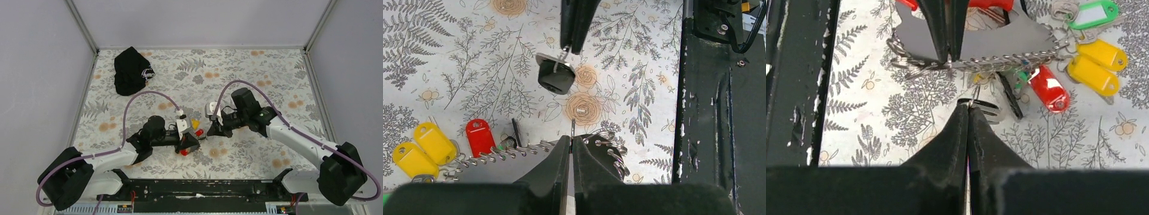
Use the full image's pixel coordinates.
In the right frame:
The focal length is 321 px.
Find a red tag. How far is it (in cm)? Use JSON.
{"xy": [1048, 88], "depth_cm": 27.3}
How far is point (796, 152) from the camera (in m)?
0.277
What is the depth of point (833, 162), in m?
0.276
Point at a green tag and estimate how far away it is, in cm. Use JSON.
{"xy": [1094, 13], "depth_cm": 29.4}
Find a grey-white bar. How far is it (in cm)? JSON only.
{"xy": [988, 46], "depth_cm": 22.9}
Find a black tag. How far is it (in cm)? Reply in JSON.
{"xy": [1007, 95], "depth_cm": 27.8}
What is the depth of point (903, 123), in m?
0.281
